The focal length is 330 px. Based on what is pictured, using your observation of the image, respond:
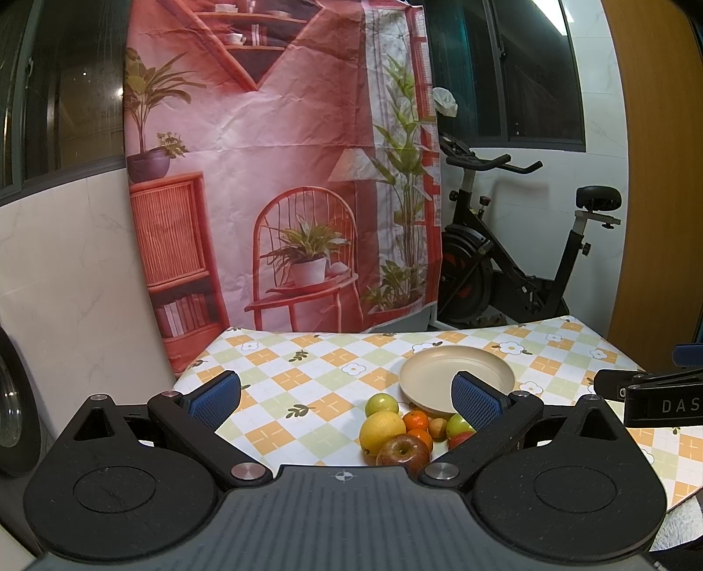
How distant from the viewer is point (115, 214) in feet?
2.97

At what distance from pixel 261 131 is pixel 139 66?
43.6 cm

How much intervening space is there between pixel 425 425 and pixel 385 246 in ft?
3.17

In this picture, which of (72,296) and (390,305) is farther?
(390,305)

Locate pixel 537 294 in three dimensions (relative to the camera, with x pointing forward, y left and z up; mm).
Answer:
(1212, -805, 14)

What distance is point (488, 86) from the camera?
1489mm

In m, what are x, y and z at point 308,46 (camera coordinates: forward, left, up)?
(0.858, 0.121, 0.836)

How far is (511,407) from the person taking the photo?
0.278ft

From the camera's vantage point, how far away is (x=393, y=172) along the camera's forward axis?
1232 millimetres

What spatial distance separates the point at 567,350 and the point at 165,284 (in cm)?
99.6

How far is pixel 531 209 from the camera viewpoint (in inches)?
55.66

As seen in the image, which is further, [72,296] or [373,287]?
[373,287]

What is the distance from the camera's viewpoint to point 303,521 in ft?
0.15

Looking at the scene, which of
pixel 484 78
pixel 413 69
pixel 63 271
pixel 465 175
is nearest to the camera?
pixel 63 271

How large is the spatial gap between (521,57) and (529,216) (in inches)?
35.93

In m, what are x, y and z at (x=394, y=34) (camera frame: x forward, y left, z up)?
(1.045, -0.208, 1.110)

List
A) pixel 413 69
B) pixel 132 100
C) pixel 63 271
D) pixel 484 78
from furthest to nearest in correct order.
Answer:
1. pixel 484 78
2. pixel 413 69
3. pixel 63 271
4. pixel 132 100

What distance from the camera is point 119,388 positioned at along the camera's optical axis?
3.353ft

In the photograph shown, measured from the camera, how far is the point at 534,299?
1212 mm

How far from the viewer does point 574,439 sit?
0.06m

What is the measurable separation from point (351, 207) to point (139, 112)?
2.555 feet

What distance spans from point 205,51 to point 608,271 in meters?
1.79

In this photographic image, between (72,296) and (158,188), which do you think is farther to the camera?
(72,296)
